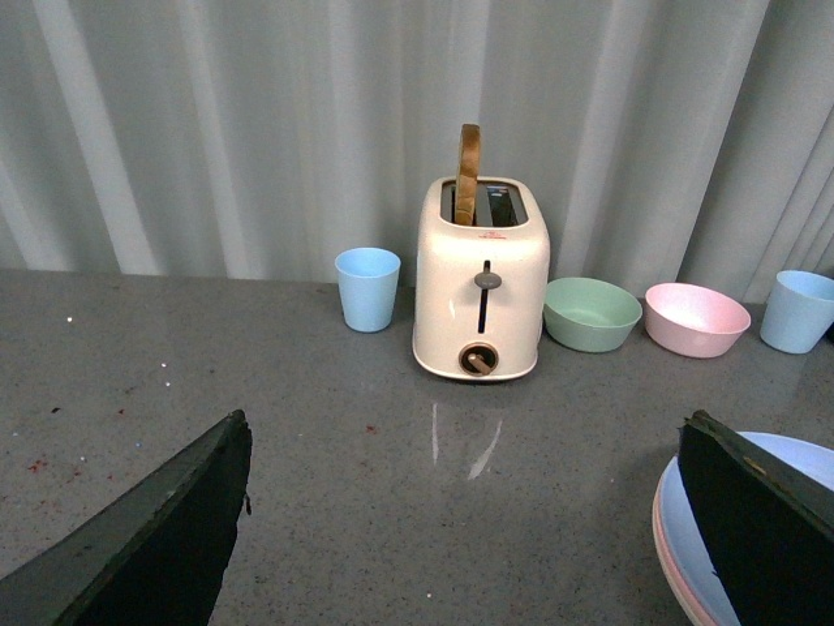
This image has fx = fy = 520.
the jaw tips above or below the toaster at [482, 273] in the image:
below
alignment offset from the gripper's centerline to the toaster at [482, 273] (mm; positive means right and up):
[52, -130]
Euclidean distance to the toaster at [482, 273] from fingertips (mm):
380
